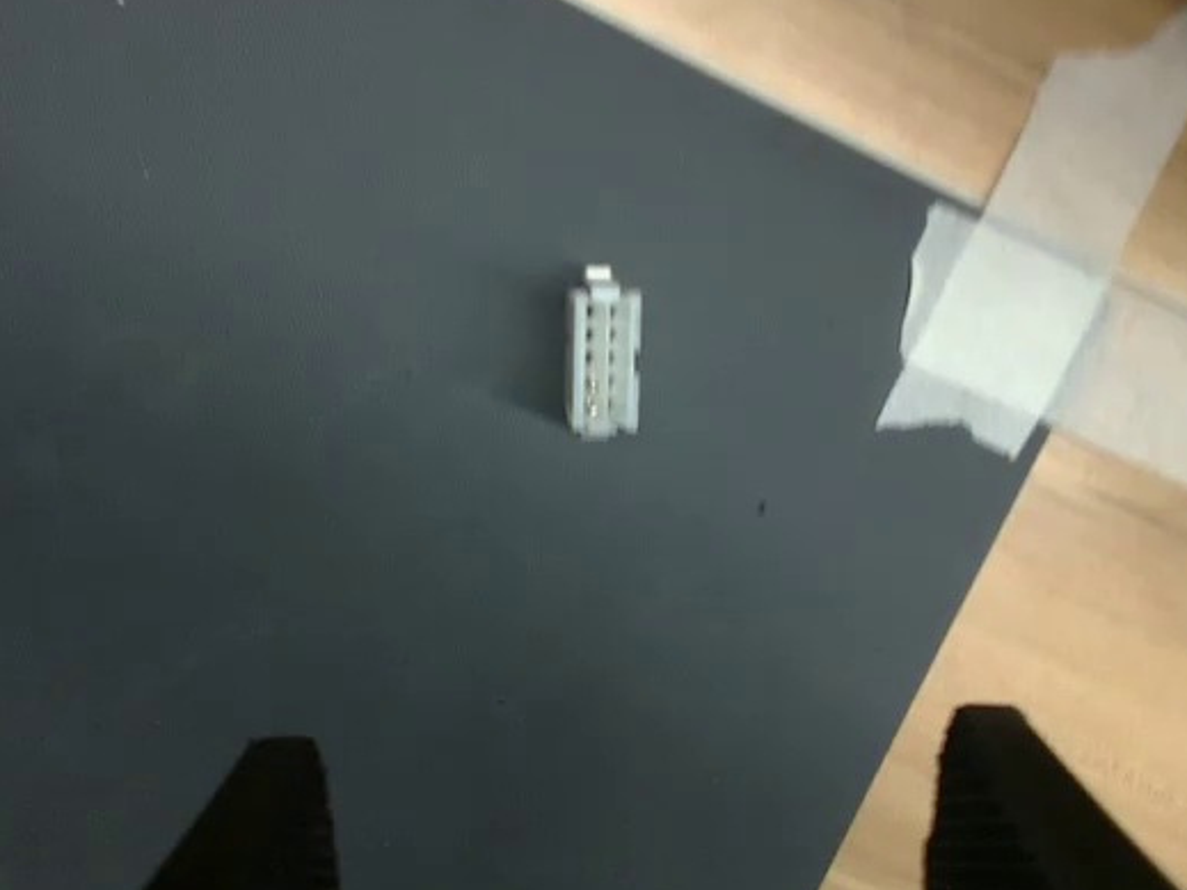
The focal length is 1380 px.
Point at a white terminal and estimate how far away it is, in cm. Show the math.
Location: (604, 355)
Edges: (568, 351), (639, 351)
Span in the image = 639 − 568 = 71 px
Actual span ≈ 1.3 cm
Distance = focal length × actual span ÷ span in the image = 1380 × 1.3 ÷ 71 = 25.3 cm
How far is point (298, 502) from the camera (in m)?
0.26
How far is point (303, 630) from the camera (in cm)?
26.6
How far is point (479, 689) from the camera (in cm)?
27.2
